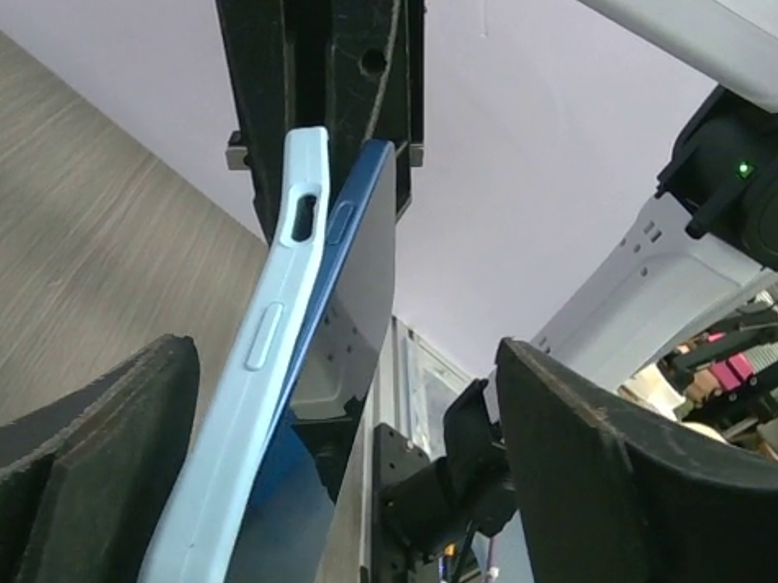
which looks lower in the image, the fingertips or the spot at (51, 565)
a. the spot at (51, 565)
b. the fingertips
a
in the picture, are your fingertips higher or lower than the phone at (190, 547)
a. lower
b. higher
b
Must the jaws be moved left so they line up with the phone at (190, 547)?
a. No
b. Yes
b
